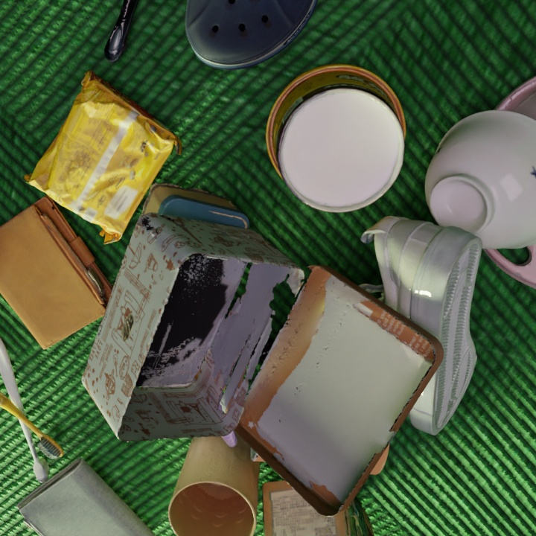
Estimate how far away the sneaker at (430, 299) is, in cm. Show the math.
Edges: (385, 217), (443, 427)
True size parallel to the image plane ≈ 19.0 cm
Size in the image = √((443 - 385)² + (427 - 217)²) = 218 px
Focal length ≈ 680 px
Depth = focal length × true size / size in the image = 680 × 19.0 / 218 = 59.3 cm
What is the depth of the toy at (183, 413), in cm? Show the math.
Edges: (133, 401), (242, 411)
True size parallel to the image plane ≈ 11.2 cm
Size in the image = √((242 - 133)² + (411 - 401)²) = 109 px
Depth = focal length × true size / size in the image = 680 × 11.2 / 109 = 69.9 cm
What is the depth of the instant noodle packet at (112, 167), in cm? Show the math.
Edges: (138, 106), (67, 209)
True size parallel to the image plane ≈ 11.7 cm
Size in the image = √((138 - 67)² + (209 - 106)²) = 125 px
Depth = focal length × true size / size in the image = 680 × 11.7 / 125 = 63.6 cm
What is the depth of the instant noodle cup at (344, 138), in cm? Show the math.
Edges: (336, 64), (336, 212)
True size parallel to the image plane ≈ 12.0 cm
Size in the image = 212 - 64 = 148 px
Depth = focal length × true size / size in the image = 680 × 12.0 / 148 = 55.1 cm
